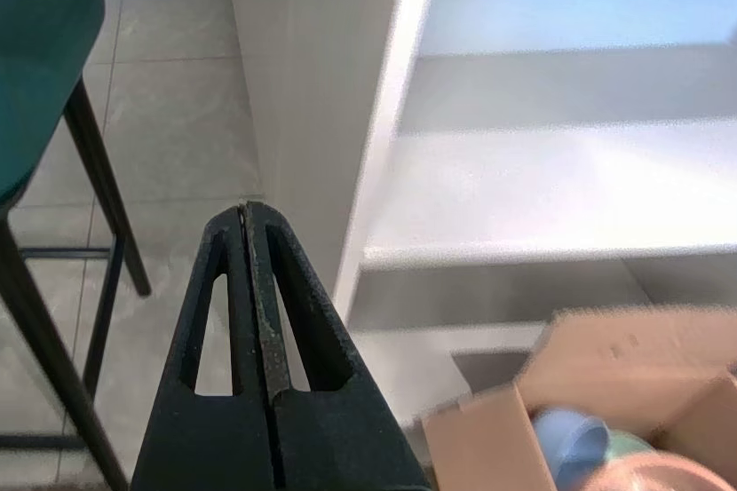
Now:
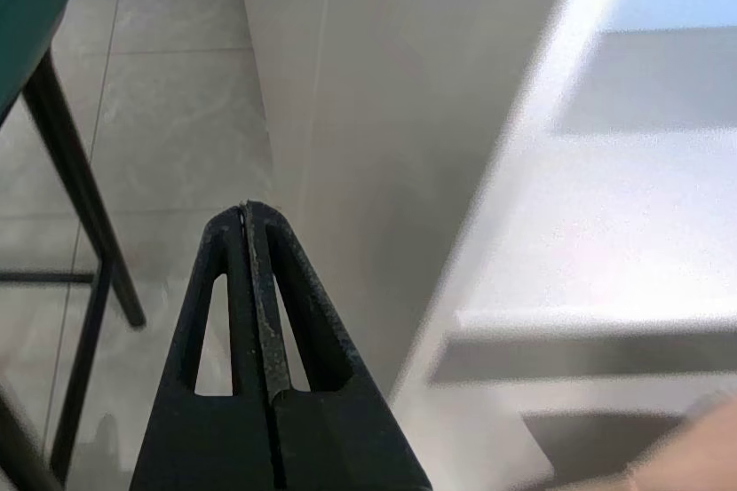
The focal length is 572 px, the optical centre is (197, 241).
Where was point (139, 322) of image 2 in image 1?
[146, 291]
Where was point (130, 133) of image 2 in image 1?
[135, 133]
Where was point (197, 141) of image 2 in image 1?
[193, 139]
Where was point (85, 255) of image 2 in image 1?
[99, 236]
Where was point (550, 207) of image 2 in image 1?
[438, 184]
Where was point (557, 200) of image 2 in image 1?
[443, 179]
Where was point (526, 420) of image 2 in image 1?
[454, 357]
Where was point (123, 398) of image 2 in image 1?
[134, 351]
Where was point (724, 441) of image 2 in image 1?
[574, 354]
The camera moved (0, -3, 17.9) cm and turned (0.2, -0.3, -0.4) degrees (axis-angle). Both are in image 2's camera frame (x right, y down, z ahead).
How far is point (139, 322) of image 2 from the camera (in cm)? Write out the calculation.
In image 1: (146, 291)
Lens distortion: small
With the camera's turn undone = (146, 291) rotated by (-0.2, 0.3, 0.4) degrees = (149, 293)
Disparity in y = 293 - 322 = -29 px
Pixels from centre = 293 - 241 = 52 px
Depth = (focal length * move down - pixels from centre * move ahead) / disparity = (572 * (-3) - 52 * 17.9) / (-29) = (-1716 - 930.8) / (-29) = -2646.8 / (-29) = 91.3 cm
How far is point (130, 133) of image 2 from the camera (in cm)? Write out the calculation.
In image 1: (135, 133)
Lens distortion: small
With the camera's turn undone = (135, 133) rotated by (-0.2, 0.3, 0.4) degrees = (139, 135)
Disparity in x = 139 - 130 = 9 px, too small to triangulate
Depth by eye ≈ 126.4 cm
